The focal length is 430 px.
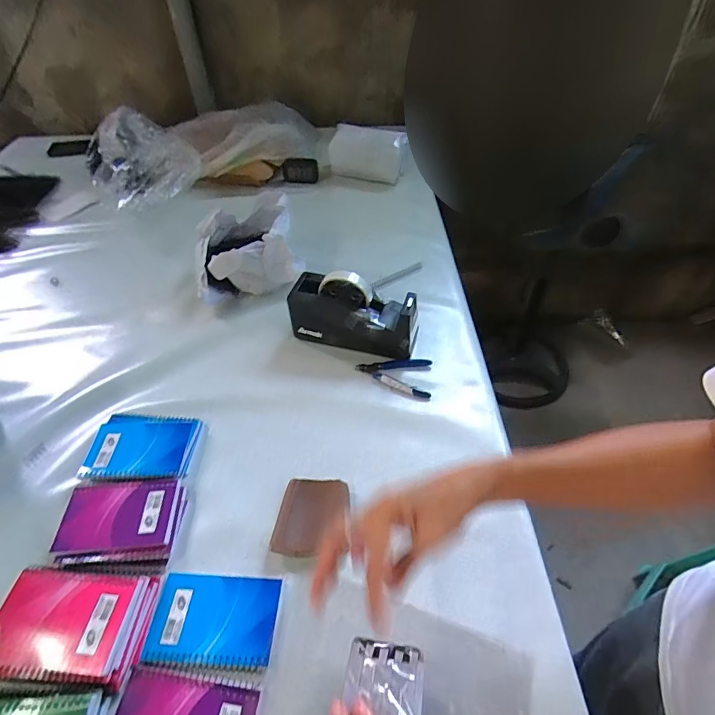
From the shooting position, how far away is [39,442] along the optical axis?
0.61 metres

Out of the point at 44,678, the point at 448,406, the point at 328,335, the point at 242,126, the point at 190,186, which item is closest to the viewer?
the point at 44,678

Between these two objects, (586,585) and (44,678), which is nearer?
(44,678)

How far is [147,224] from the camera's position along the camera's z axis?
97.1 cm

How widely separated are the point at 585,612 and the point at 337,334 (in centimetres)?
110.8

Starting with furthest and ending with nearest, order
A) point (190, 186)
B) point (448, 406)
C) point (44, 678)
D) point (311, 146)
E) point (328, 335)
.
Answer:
point (311, 146), point (190, 186), point (328, 335), point (448, 406), point (44, 678)

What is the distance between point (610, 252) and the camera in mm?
1309

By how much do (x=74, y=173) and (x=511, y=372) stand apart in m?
1.65

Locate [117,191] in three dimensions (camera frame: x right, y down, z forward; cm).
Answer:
(-51.9, -35.8, 92.1)

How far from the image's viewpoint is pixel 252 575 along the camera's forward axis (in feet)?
1.57

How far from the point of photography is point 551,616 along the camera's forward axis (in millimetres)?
449

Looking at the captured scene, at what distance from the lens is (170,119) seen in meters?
1.50

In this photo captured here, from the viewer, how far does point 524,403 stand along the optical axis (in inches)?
67.00

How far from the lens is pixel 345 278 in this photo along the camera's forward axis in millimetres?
652

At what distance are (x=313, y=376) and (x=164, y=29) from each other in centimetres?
123.7

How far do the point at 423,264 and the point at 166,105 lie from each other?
1.17 metres

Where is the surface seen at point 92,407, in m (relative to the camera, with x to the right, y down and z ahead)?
(-0.401, 0.076, 0.644)

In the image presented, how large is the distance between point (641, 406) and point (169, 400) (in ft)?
5.63

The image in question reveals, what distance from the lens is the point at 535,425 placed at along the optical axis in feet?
5.47

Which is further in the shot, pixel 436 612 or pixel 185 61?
pixel 185 61

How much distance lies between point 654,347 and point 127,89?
88.36 inches

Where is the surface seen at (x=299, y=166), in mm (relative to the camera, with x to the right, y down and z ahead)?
(-152, -500, 1112)

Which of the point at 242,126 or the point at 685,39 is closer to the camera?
the point at 242,126
